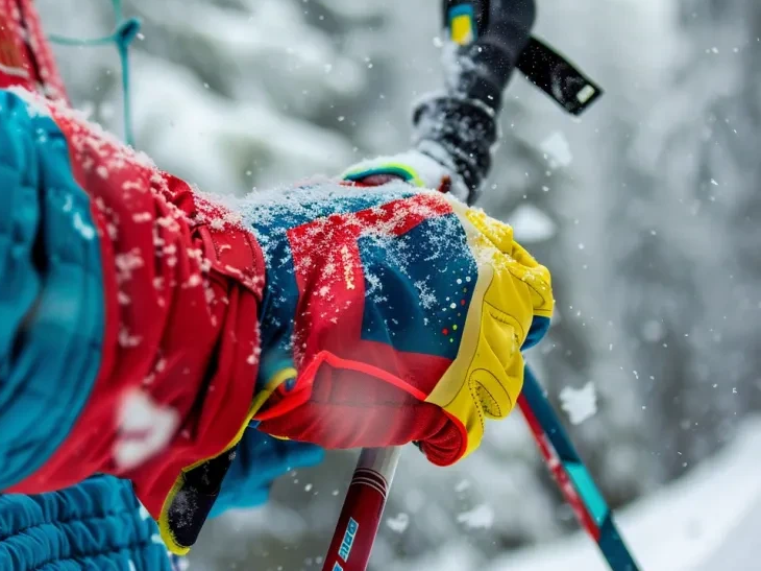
For my lab report, what is the width of the colorful ski glove near x=392, y=317 (inches)? Number only. -> 4.9
hey which is further back, the colorful ski glove near x=392, y=317 or the red jacket sleeve near x=162, y=327 -> colorful ski glove
